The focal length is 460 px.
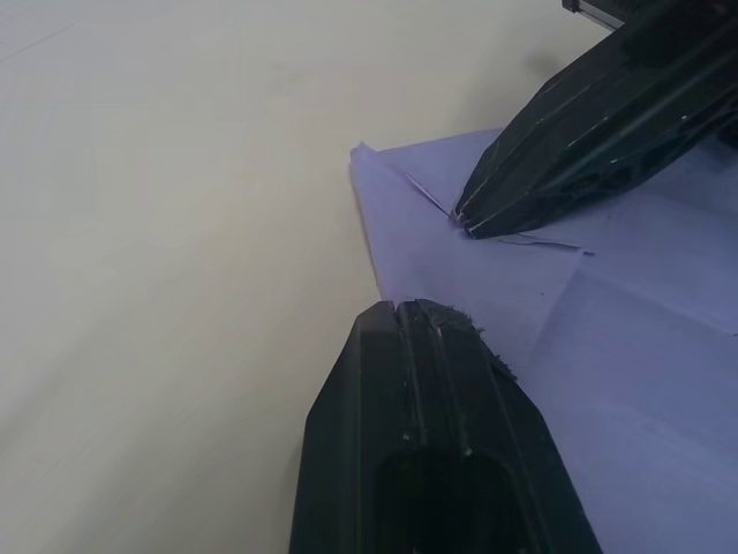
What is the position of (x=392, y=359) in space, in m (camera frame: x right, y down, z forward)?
(0.003, 0.012, 0.066)

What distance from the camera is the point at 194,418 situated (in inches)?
3.38

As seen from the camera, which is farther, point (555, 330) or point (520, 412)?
point (555, 330)

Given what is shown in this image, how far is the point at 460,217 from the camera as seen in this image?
105mm

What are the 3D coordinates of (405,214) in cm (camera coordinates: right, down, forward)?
(0.9, -1.5, 11.0)

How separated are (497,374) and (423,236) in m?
0.047

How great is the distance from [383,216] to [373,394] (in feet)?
0.190

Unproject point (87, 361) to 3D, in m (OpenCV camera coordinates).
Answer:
(-0.058, 0.017, 0.092)

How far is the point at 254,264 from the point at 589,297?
0.248 feet

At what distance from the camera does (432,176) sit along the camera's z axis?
11.3 cm

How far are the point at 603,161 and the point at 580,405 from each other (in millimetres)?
48

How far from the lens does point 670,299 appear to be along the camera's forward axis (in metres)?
0.095

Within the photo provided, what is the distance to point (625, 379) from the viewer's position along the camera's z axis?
88 mm

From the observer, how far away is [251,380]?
9.1cm

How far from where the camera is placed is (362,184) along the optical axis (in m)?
0.116

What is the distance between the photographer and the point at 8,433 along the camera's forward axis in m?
0.084

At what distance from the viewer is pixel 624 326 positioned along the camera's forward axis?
94mm

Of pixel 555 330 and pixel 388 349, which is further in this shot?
pixel 555 330

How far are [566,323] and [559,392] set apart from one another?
0.016 m

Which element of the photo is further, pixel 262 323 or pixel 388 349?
pixel 262 323

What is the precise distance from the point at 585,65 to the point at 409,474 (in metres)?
0.090
